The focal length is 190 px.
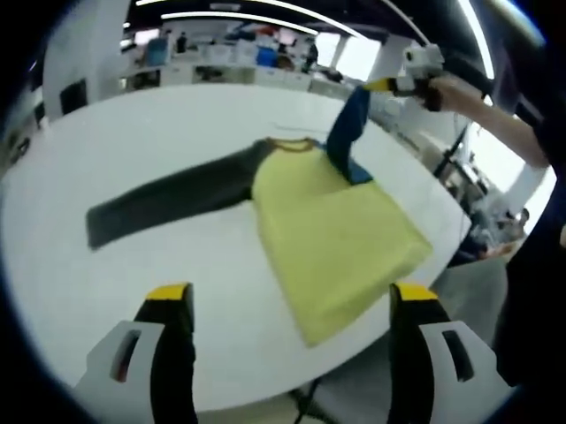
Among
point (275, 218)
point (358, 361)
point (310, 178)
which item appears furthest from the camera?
point (310, 178)

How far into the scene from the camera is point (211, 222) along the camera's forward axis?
0.868ft

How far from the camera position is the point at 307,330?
0.633 ft

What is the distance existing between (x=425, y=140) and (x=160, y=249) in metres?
2.663

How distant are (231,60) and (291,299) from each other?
2.551m

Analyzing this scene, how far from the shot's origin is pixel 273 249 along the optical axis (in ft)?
0.848

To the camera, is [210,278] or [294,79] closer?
[210,278]

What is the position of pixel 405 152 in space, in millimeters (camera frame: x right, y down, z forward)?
(585, -281, 797)

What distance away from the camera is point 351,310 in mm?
222

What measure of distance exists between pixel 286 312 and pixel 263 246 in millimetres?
99

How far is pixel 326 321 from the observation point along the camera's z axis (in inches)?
8.10

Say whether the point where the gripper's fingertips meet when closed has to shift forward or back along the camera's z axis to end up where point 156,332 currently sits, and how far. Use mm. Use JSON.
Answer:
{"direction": "back", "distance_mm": 74}

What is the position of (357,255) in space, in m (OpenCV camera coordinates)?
(0.111, 0.079, 0.288)

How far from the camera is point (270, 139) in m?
0.466

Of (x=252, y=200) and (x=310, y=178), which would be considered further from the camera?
(x=310, y=178)

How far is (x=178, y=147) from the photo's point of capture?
35.9 cm

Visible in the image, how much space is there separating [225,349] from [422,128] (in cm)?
545.8

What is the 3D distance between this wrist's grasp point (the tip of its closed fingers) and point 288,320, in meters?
0.115

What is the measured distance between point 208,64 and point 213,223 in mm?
2305

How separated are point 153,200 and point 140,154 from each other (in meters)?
0.172

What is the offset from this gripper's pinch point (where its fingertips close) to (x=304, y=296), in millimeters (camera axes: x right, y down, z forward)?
(21, 64, 99)

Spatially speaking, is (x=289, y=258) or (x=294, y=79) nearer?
(x=289, y=258)

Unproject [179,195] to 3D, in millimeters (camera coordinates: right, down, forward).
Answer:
(-183, -20, 272)

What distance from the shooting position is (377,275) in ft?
0.882

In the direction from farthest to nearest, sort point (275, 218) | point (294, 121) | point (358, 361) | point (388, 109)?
point (388, 109) → point (294, 121) → point (275, 218) → point (358, 361)

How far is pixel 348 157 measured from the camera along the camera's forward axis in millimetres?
387

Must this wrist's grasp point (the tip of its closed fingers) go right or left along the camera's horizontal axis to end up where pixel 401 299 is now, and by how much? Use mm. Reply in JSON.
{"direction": "right", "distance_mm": 66}
